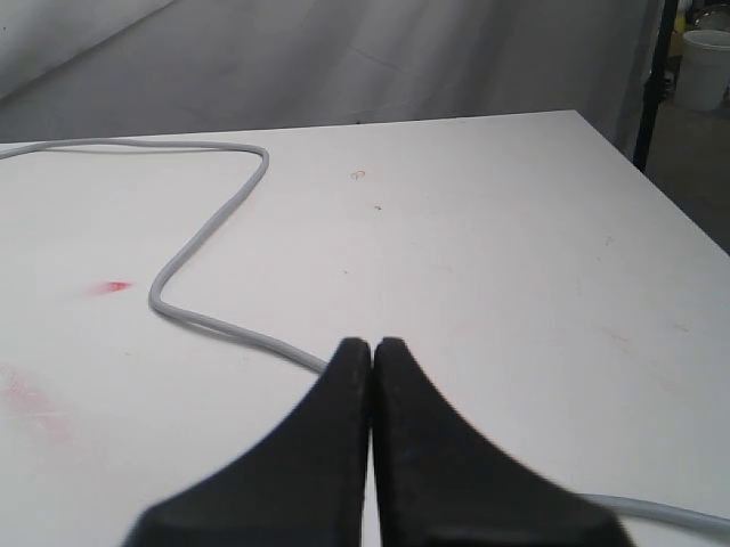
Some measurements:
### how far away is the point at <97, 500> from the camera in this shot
28.2 centimeters

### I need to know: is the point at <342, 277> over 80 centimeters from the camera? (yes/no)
no

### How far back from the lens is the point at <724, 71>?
217.3 centimeters

